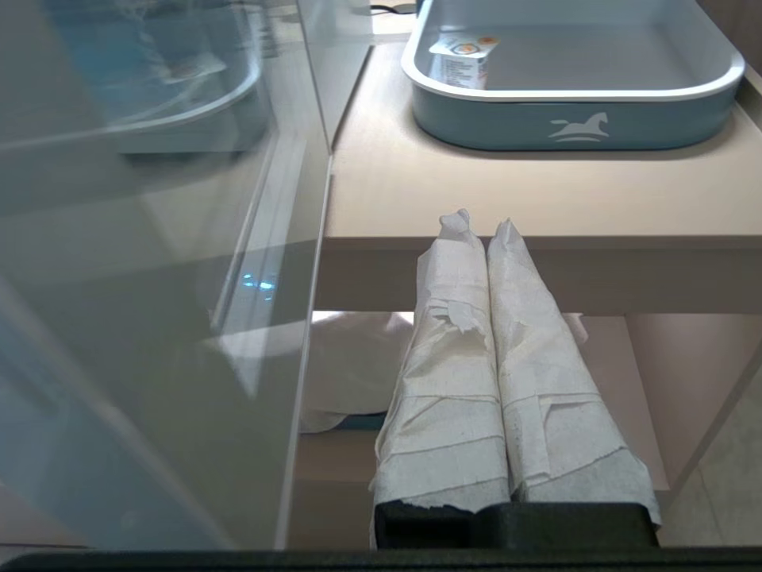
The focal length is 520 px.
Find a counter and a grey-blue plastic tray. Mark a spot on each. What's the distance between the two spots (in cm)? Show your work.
Counter: at (581, 199), depth ≈ 45.9 cm
Grey-blue plastic tray: at (573, 119), depth ≈ 49.1 cm
Difference in the image plane ≈ 8.2 cm
Depth difference = 49.1 - 45.9 = 3.2 cm
Distance = sqrt(difference in the image plane^2 + depth difference^2) = sqrt(8.2^2 + 3.2^2) = 8.8 cm
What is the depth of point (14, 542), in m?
1.11
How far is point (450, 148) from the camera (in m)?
0.53
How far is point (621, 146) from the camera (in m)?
0.51
